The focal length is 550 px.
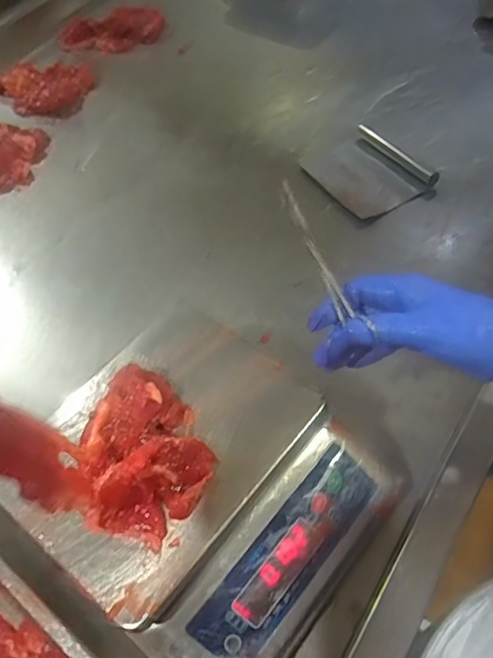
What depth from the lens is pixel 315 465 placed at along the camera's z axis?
0.46 metres

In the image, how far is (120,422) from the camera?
1.444 ft

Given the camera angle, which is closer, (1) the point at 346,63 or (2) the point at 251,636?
(2) the point at 251,636

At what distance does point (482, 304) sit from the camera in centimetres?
37.3

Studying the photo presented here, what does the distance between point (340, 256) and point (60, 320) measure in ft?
1.16

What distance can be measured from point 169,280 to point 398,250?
0.941 ft

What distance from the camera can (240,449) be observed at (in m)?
0.44

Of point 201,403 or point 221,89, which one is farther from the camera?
point 221,89

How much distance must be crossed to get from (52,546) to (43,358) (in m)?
0.31

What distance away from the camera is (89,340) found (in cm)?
69.7

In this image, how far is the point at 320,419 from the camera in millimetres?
460

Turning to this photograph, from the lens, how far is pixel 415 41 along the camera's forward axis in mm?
1199

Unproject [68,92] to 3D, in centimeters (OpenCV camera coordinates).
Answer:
(-27.1, -37.0, 94.1)

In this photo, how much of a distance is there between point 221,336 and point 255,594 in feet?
0.71

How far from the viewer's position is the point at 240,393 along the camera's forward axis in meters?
0.46

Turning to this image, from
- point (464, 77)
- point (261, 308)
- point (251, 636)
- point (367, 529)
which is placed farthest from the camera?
point (464, 77)

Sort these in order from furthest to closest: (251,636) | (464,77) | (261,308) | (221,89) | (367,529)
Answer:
(221,89)
(464,77)
(261,308)
(367,529)
(251,636)

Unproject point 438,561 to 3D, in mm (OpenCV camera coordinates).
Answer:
(160, 194, 429)

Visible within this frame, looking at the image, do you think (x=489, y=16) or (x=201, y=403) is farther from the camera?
(x=489, y=16)

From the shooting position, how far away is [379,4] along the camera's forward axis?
3.968 feet

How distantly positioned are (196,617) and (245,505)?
3.49 inches

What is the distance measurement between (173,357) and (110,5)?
31.90 inches

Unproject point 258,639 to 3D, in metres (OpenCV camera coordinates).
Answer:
(0.011, 0.243, 0.420)
